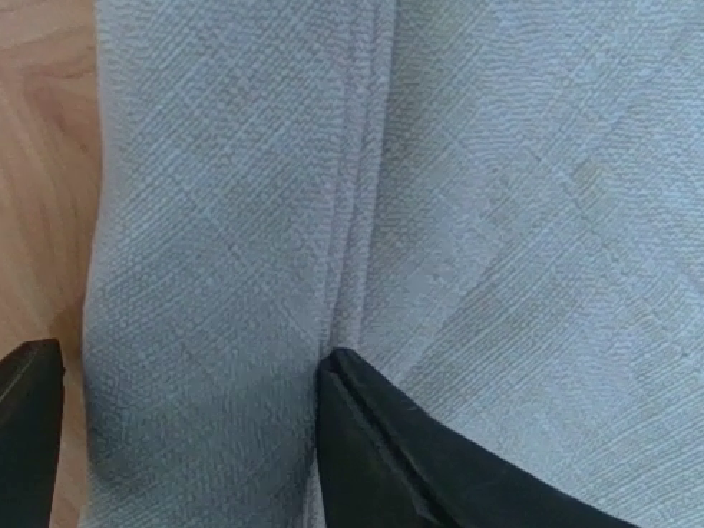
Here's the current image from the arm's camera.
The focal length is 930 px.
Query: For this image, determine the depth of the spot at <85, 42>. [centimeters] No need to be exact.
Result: 14 centimeters
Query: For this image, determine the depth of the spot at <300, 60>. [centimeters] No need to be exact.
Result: 13 centimeters
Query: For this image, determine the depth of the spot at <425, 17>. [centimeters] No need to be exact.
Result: 15 centimeters
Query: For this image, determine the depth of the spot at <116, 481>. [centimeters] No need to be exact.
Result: 14 centimeters
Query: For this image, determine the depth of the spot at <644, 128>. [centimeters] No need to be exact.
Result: 17 centimeters
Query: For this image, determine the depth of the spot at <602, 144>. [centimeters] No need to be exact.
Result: 17 centimeters
